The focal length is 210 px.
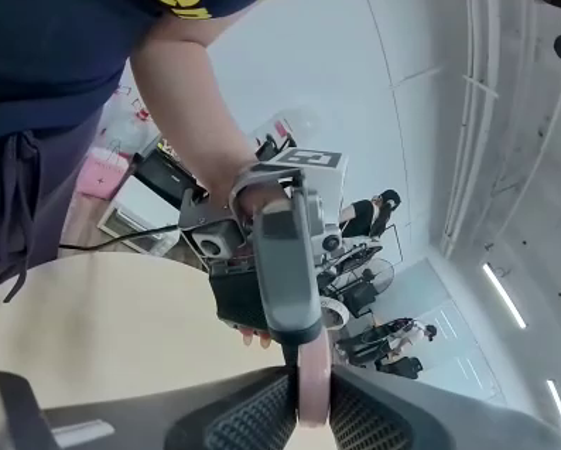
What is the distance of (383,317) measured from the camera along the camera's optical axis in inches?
146.46

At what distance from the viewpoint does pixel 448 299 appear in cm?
324.4

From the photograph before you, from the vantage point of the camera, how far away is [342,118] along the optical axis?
1.801m

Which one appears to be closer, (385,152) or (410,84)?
(410,84)

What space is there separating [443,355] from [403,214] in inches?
112.16

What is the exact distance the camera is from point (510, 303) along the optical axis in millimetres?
1831

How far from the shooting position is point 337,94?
163.1cm

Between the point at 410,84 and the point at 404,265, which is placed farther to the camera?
the point at 404,265

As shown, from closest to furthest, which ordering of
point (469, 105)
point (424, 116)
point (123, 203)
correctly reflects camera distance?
point (123, 203) < point (469, 105) < point (424, 116)

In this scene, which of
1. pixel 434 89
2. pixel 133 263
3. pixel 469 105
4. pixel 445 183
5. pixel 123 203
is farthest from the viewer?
pixel 445 183

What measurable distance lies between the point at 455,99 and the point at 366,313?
12.595 feet

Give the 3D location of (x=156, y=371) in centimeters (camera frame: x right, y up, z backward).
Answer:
(-23.4, -24.7, -30.7)

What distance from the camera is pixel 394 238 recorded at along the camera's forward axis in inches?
112.08

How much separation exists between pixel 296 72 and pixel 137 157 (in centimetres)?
123.7

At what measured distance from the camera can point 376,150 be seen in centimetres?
212.4

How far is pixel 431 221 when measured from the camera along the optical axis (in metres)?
3.396

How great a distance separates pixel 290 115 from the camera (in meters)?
1.614

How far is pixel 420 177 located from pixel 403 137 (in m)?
0.812

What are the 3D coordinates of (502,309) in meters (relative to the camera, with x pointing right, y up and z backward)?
(4.262, -1.482, -2.557)

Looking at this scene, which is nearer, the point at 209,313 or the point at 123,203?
the point at 209,313

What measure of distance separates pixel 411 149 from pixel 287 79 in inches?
64.65

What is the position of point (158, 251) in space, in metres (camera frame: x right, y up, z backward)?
(-0.743, -0.139, -1.240)

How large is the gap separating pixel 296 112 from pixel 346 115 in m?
0.509
